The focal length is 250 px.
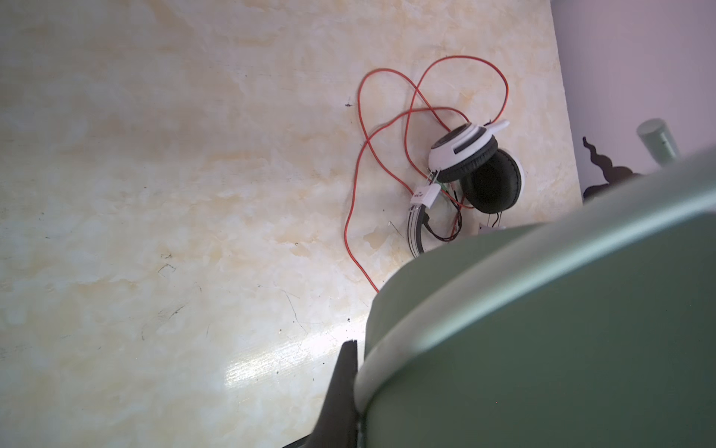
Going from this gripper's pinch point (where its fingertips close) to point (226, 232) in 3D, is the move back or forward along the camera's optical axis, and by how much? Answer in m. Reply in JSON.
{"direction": "forward", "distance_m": 0.210}

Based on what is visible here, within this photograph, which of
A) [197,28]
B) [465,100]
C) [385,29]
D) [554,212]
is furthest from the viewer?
[554,212]

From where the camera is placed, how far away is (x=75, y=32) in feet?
0.864

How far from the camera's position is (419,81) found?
416mm

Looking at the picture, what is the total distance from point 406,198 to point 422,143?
96mm

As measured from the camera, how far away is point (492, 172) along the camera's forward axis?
38.1 cm

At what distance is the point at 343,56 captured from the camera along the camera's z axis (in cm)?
38.2

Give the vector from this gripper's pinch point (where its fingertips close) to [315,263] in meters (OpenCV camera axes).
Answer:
(-0.063, 0.014, 0.249)

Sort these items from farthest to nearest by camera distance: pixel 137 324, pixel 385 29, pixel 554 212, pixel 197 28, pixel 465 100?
pixel 554 212, pixel 465 100, pixel 385 29, pixel 197 28, pixel 137 324

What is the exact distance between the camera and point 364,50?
1.303 ft

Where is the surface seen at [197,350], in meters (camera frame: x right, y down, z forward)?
(-0.188, 0.146, 0.284)

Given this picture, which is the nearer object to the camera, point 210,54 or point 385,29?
point 210,54

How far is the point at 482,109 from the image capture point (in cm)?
48.9

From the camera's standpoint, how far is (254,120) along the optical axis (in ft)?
1.070

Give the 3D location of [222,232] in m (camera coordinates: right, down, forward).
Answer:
(-0.169, 0.022, 0.302)

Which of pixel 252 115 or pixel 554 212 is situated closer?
pixel 252 115

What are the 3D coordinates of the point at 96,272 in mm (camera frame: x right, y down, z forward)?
(-272, 58, 256)

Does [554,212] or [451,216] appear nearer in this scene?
[451,216]

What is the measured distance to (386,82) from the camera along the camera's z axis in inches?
16.11

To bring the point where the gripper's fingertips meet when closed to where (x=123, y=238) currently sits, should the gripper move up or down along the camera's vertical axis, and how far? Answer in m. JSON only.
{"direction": "up", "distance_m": 0.025}

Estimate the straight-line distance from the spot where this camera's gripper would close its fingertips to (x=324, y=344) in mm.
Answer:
276

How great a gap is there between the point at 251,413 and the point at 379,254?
244 millimetres

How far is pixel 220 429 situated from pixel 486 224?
0.484 meters

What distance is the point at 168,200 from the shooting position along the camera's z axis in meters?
0.284

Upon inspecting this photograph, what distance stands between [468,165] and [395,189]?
0.110m

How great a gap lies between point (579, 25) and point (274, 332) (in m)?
0.912

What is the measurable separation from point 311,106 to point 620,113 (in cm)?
69.9
